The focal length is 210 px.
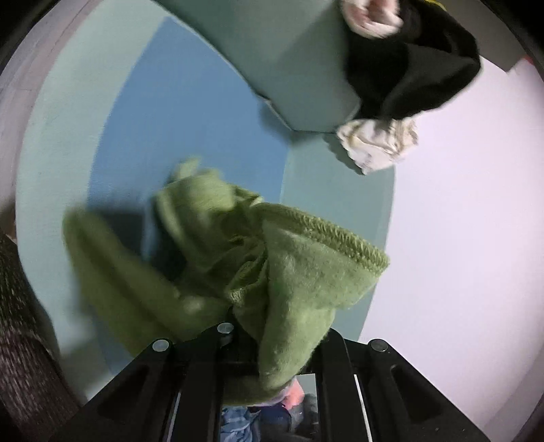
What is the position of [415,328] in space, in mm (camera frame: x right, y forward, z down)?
(608, 637, 416)

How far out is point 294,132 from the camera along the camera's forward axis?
0.61 metres

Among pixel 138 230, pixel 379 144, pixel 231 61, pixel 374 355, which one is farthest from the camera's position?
pixel 379 144

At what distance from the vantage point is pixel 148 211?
0.733 feet

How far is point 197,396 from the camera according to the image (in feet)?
0.14

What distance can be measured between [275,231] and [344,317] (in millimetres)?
690

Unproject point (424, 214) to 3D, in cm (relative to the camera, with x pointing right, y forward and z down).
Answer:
(53.4, 57.7, -4.8)

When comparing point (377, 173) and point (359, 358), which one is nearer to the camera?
point (359, 358)

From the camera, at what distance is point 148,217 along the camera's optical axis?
225 millimetres

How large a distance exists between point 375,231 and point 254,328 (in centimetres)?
62.3

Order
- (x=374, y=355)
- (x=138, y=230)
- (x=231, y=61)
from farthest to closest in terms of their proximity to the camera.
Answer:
1. (x=231, y=61)
2. (x=138, y=230)
3. (x=374, y=355)

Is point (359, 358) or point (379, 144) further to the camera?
point (379, 144)

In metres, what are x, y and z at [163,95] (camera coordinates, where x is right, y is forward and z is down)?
(-0.135, 0.203, -0.170)

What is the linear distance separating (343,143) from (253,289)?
0.60m

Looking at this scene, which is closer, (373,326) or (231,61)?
(231,61)

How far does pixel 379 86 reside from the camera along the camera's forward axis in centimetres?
25.7

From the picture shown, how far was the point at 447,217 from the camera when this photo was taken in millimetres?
549

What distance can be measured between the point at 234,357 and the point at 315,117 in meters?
0.57

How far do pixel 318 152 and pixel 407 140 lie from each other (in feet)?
0.93

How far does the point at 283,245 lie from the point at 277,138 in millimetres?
547

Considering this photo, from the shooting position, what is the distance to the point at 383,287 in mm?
659

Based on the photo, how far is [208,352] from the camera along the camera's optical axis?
66 millimetres

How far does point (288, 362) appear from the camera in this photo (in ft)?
0.20
